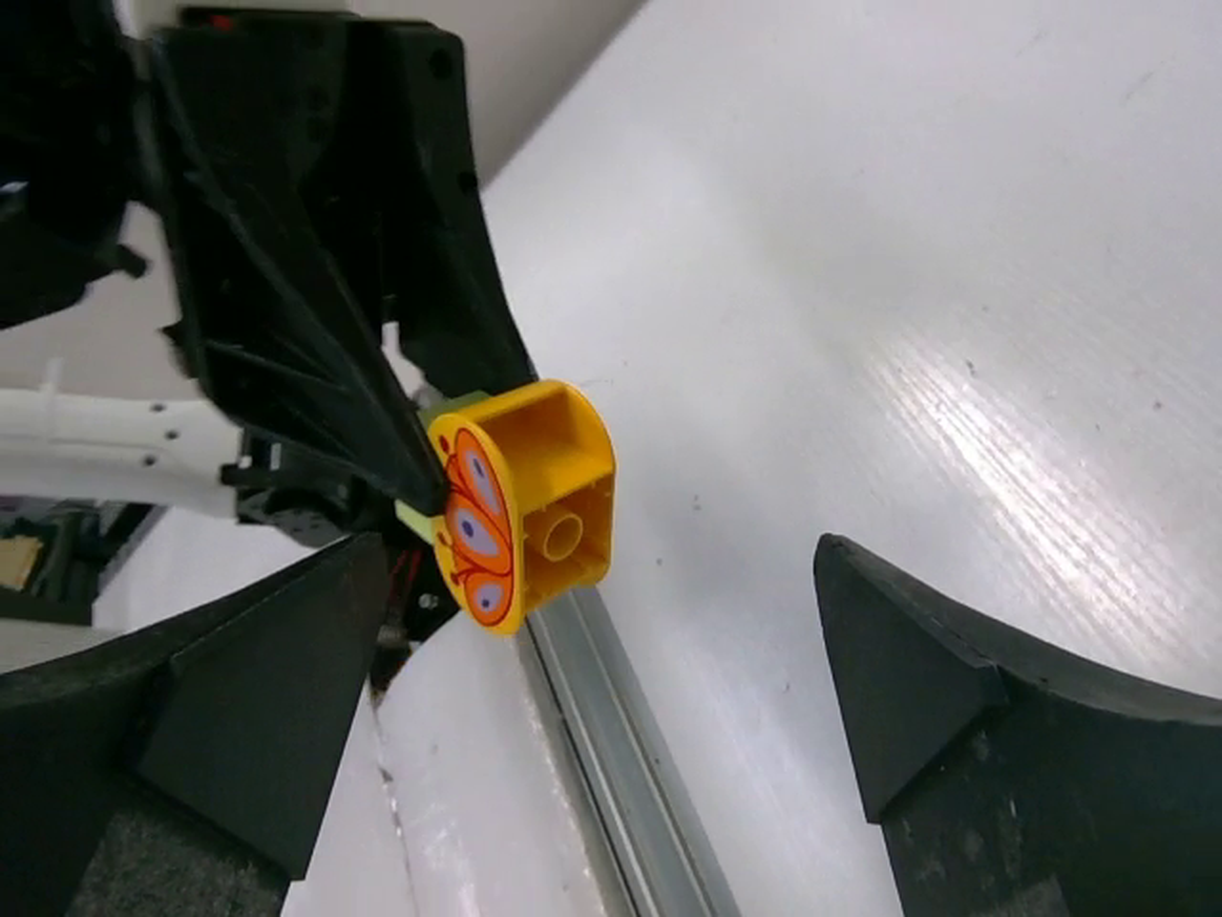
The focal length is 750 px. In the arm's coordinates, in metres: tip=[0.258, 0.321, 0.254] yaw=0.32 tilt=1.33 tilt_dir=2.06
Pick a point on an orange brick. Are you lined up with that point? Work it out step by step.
Orange brick: pixel (529, 503)
Going straight down, the gripper lands at: (936, 671)
Gap right in the picture ≈ -0.025 m
Gap up in the picture ≈ 0.017 m
Picture right, in the arm's axes = (cos(yaw), sin(yaw)) = (cos(0.32), sin(0.32)) = (0.949, 0.315)
Picture up, in the arm's axes = (-sin(yaw), cos(yaw)) = (-0.315, 0.949)
Move = gap right × picture right + gap up × picture up = -0.025 × (0.949, 0.315) + 0.017 × (-0.315, 0.949) = (-0.029, 0.008) m
Target = tip + move = (0.258, 0.321) + (-0.029, 0.008) = (0.229, 0.329) m
Distance to move = √((-0.029)² + 0.008²) = 0.030 m
Lined up (within 0.02 m)? 0.030 ≥ 0.02, so no
